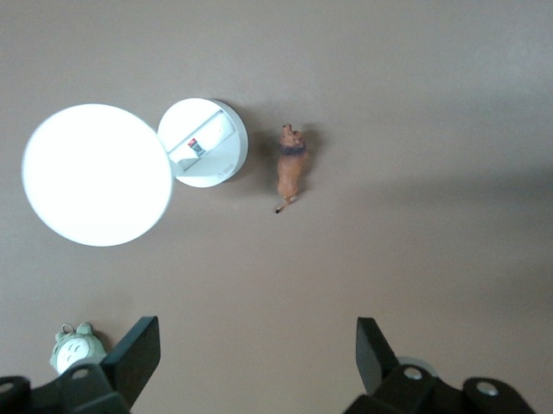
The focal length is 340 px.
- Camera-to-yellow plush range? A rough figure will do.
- Not in this picture
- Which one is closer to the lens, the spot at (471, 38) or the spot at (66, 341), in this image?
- The spot at (471, 38)
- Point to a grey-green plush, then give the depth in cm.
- (75, 348), 59 cm
